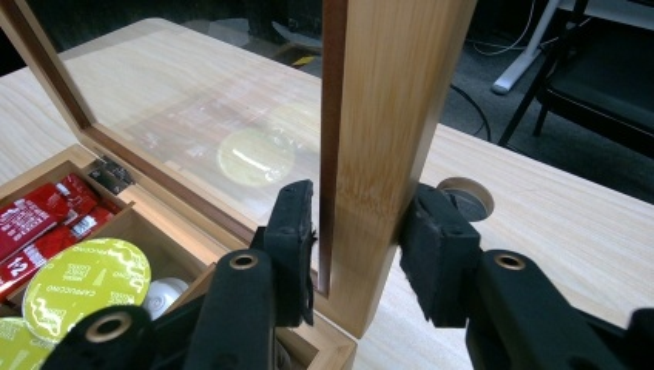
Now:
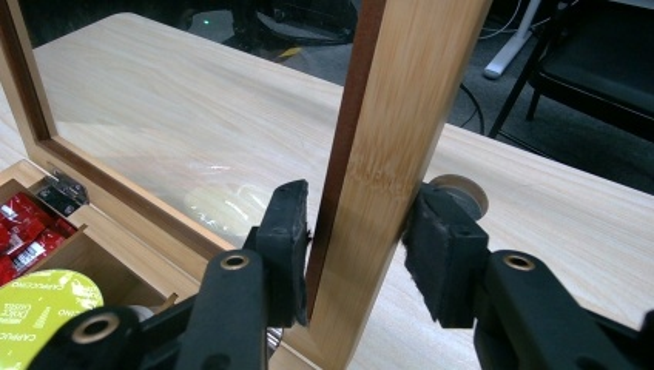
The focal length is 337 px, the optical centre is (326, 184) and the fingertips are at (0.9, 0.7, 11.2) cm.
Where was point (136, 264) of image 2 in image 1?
[179, 236]
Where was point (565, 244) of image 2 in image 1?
[565, 244]
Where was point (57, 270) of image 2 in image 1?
[110, 239]
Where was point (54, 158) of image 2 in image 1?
[98, 144]
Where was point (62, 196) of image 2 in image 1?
[111, 177]
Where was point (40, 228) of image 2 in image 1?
[93, 204]
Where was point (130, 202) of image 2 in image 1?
[165, 185]
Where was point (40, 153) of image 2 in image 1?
[86, 139]
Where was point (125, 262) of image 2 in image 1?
[169, 235]
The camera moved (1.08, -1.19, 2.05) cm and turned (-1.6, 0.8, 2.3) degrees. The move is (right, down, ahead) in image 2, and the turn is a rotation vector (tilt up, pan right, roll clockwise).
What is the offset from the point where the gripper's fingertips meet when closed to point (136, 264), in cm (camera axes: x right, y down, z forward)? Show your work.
In image 1: (179, 236)
Lens distortion: small
Without the rotation = (179, 236) rotated by (1.6, -0.8, -2.3) degrees = (176, 233)
Parallax in x = 176 - 136 = 40 px
Pixels from centre = 176 - 326 = -150 px
Depth = (focal length * move right - pixels from centre * move ahead) / parallax = (337 * 1.08 - (-150) * 2.05) / 40 = (363.96 - (-307.5)) / 40 = 671.46 / 40 = 16.8 cm
Right of the camera = (x - centre x) * depth / focal length = (136 - 326) * 16.8 / 337 = -9.5 cm
Down from the camera = (y - centre y) * depth / focal length = (264 - 184) * 16.8 / 337 = 4.0 cm
From the fingertips = (right, down, depth) - fingertips = (-9.5, 4.0, 16.8) - (0.9, 0.7, 11.2) = (-10.4, 3.3, 5.6) cm
Between the fingers? no
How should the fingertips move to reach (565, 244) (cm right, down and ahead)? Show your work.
In image 1: (565, 244)
Lens distortion: small
Without the rotation = (565, 244) rotated by (1.6, -0.8, -2.3) degrees = (559, 224)
Parallax in y = 224 - 244 = -20 px
Pixels from centre = 224 - 184 = 40 px
Depth = (focal length * move down - pixels from centre * move ahead) / parallax = (337 * (-1.19) - 40 * 2.05) / (-20) = (-401.03 - 82) / (-20) = -483.03 / (-20) = 24.2 cm
Right of the camera: about 17.4 cm
Down from the camera: about 4.3 cm
From the fingertips = (right, down, depth) - fingertips = (17.4, 4.3, 24.2) - (0.9, 0.7, 11.2) = (16.5, 3.6, 13.0) cm
Between the fingers? no
